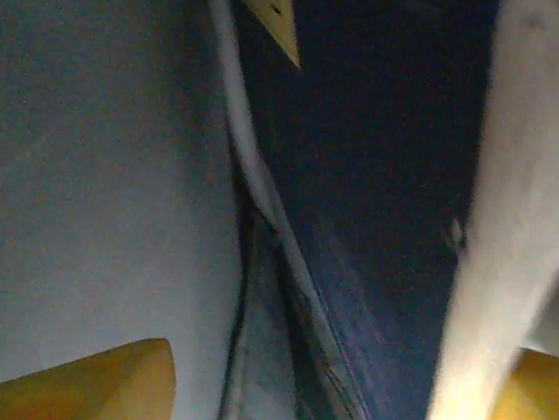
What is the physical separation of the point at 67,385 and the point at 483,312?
0.225 ft

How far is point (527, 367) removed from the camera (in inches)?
2.96

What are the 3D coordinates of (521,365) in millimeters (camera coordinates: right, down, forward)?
(40, 26, 76)

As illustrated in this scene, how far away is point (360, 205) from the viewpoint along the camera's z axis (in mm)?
122

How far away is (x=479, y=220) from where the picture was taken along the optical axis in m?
0.08

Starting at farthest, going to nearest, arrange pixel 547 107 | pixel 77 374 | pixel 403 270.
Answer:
pixel 403 270 > pixel 77 374 > pixel 547 107

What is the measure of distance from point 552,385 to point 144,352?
67 millimetres

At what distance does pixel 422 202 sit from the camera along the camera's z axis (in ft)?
0.30

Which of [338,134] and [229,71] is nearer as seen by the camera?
[338,134]

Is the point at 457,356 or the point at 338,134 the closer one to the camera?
the point at 457,356

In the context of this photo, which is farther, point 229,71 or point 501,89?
point 229,71

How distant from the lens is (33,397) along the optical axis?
7.4 cm

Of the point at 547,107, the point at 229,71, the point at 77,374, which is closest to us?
the point at 547,107

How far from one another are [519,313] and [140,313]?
13.1 cm

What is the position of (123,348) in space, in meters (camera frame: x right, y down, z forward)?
(-0.028, 0.025, 0.089)

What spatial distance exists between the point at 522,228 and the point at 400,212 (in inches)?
1.41

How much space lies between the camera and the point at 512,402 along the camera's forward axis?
73mm

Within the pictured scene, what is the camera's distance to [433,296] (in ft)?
0.32

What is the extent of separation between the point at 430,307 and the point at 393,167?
0.03 meters

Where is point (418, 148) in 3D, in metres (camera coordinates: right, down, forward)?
(0.027, -0.012, 0.088)

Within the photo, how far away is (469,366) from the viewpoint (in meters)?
0.09

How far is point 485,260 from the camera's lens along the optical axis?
0.254 ft

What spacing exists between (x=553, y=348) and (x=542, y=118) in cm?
4.6
